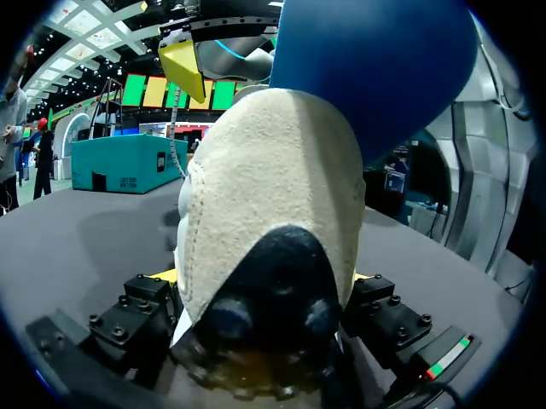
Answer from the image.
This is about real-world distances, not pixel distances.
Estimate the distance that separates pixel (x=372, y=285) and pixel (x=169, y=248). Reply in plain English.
~18.5 cm

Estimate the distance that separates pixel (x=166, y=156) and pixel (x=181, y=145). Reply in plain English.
~13.4 cm

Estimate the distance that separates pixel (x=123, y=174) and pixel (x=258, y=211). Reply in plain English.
~43.8 cm

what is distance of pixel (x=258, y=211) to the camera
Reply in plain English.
Its depth is about 5.3 cm.

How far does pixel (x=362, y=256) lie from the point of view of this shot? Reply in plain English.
About 19.2 cm from the camera.

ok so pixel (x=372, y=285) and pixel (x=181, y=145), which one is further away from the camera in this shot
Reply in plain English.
Probably pixel (x=181, y=145).

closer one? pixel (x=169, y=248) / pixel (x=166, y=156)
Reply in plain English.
Pixel (x=169, y=248) is closer.

